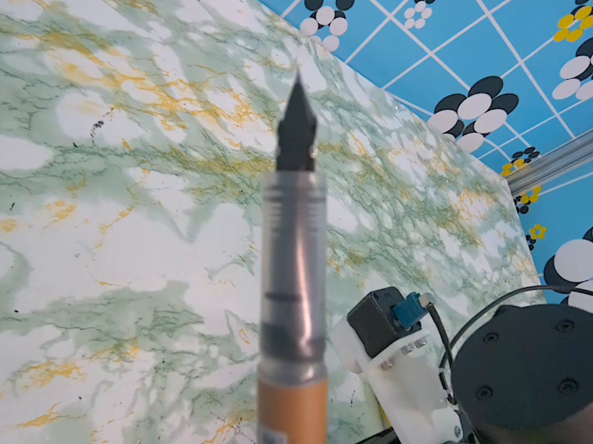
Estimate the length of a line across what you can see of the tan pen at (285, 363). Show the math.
Physical span ≈ 1.0 cm
Edges: (259, 363), (323, 363)
Span in the image = 323 − 259 = 64 px
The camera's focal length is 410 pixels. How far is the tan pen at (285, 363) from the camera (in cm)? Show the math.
Depth = focal length × physical span ÷ span in the image = 410 × 1.0 ÷ 64 = 6.4 cm
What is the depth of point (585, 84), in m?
0.697
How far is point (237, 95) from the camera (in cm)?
40.5
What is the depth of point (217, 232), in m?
0.329
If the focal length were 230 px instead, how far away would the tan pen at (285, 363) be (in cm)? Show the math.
Depth = focal length × physical span ÷ span in the image = 230 × 1.0 ÷ 64 = 3.6 cm
